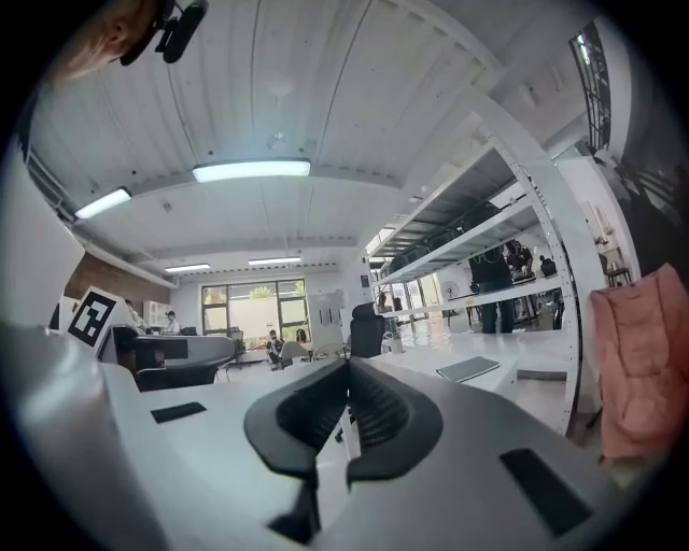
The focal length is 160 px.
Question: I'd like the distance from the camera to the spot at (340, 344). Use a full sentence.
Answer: The spot at (340, 344) sits 5.093 meters from the camera.

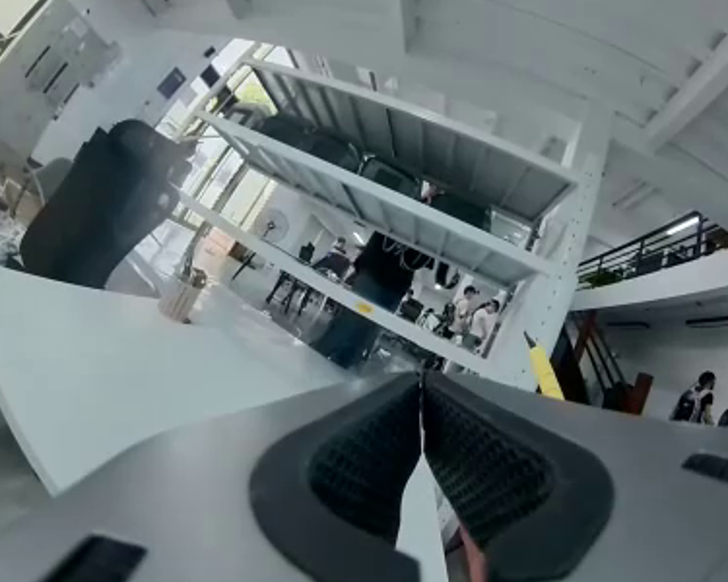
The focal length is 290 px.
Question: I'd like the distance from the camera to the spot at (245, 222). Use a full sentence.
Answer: The spot at (245, 222) sits 8.039 meters from the camera.

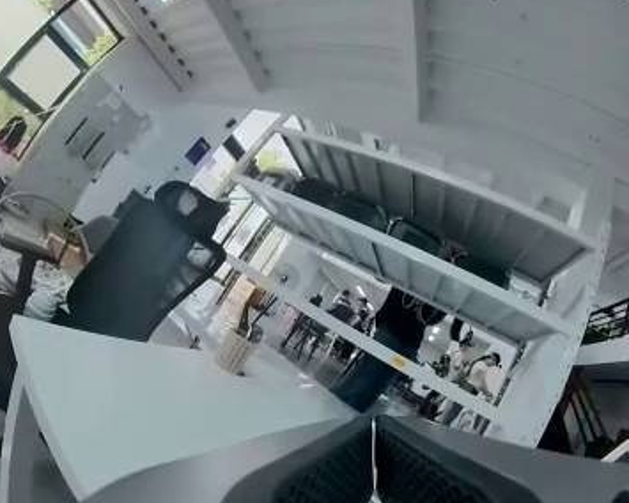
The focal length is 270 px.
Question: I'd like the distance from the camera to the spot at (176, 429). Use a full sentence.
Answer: The spot at (176, 429) sits 0.351 meters from the camera.

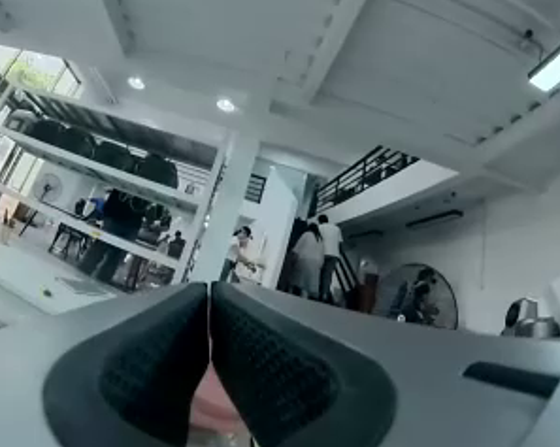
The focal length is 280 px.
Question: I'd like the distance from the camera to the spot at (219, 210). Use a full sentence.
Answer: The spot at (219, 210) sits 2.427 meters from the camera.

